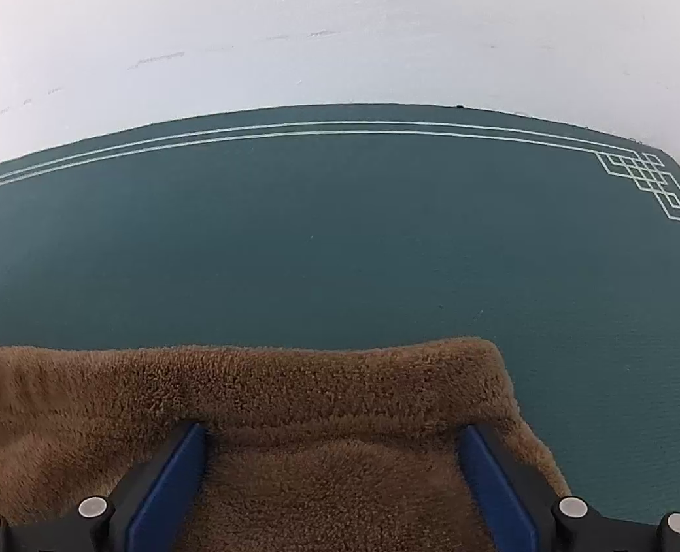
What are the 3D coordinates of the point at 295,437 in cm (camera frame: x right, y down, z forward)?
(-1.3, 4.7, 11.1)

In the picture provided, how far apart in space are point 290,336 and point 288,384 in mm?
37

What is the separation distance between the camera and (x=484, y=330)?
0.466 ft

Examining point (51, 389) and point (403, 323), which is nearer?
point (51, 389)

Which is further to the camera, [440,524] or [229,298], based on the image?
[229,298]

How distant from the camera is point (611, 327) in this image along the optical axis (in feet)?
0.456

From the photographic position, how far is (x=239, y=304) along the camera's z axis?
15.6cm

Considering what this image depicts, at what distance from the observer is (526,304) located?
149 millimetres

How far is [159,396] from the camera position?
10.6 cm

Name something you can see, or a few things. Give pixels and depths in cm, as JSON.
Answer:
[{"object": "brown fleece garment", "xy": [313, 400], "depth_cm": 11.0}, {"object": "teal mat", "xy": [326, 237], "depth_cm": 17.7}]

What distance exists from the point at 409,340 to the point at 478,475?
0.184ft

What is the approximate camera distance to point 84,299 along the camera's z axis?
0.163m

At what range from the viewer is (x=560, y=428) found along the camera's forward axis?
0.377ft

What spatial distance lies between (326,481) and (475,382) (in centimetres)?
5.2

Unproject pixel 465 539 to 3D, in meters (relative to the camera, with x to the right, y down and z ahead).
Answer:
(0.035, 0.071, 0.089)

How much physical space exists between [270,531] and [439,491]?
49 millimetres

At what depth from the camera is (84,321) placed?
154 mm
